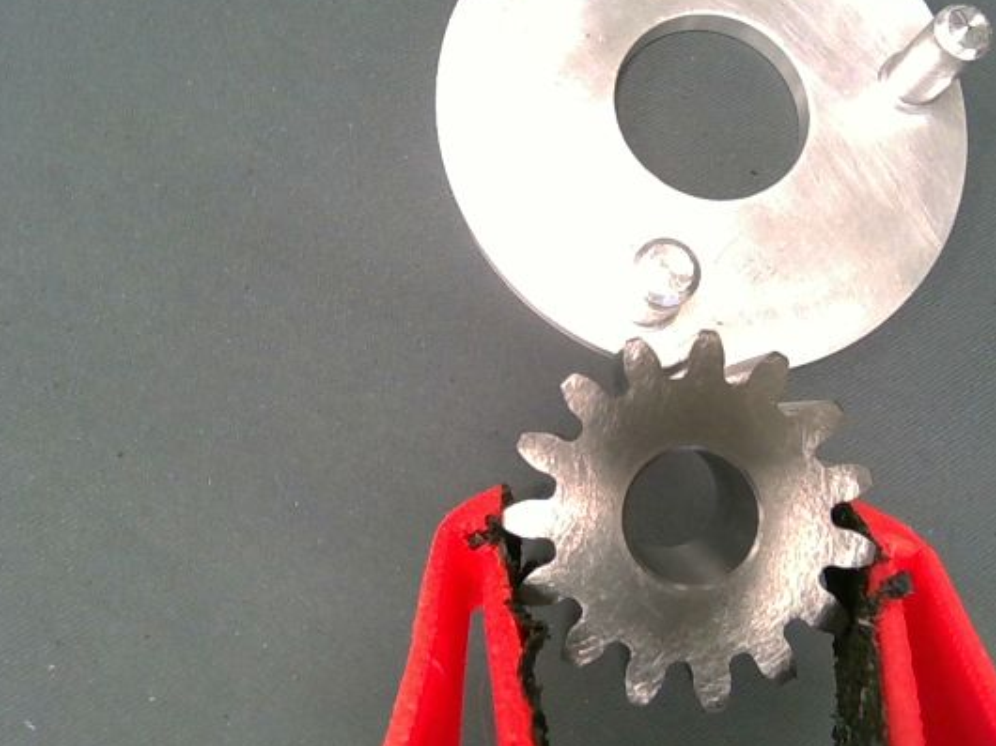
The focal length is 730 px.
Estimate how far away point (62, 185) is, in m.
0.163
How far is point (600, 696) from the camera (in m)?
0.160
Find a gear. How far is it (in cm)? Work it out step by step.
Pixel: (720, 615)
Edge pixels: (622, 357), (755, 662)
Size in the image = sqrt((755 - 622)^2 + (662 - 357)^2) = 333 px
True size ≈ 3.6 cm
Depth = focal length * true size / size in the image = 730 * 3.6 / 333 = 7.9 cm
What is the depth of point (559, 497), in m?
0.081
